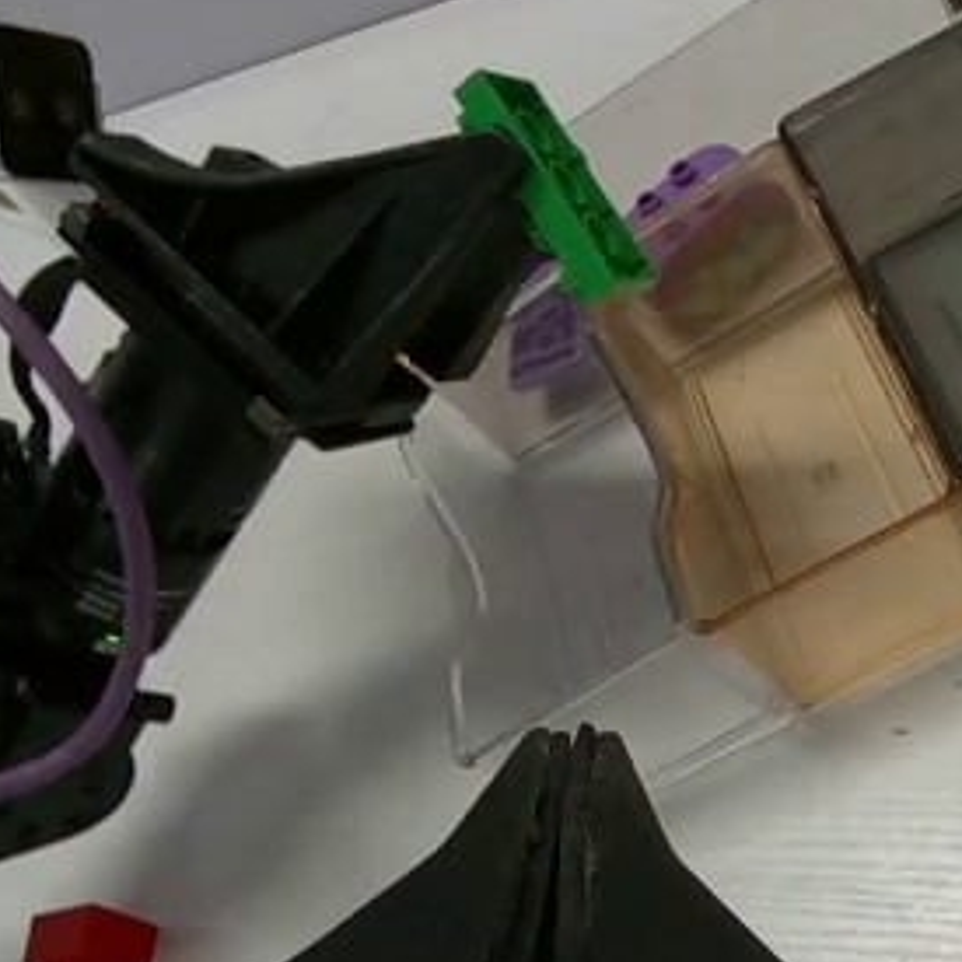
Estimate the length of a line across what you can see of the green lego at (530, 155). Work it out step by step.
Real size ~ 6.4 cm
Opposite edges: (478, 75), (618, 288)
Size in pixels = sqrt((618 - 478)**2 + (288 - 75)**2) = 255 px
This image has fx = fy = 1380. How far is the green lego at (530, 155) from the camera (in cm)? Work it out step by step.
Distance = focal length * real size / size in pixels = 1380 * 6.4 / 255 = 34.6 cm
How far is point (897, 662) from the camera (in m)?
0.401
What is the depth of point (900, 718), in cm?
39.8
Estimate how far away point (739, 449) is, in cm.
47.1
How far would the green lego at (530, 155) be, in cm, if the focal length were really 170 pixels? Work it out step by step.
Distance = focal length * real size / size in pixels = 170 * 6.4 / 255 = 4.3 cm
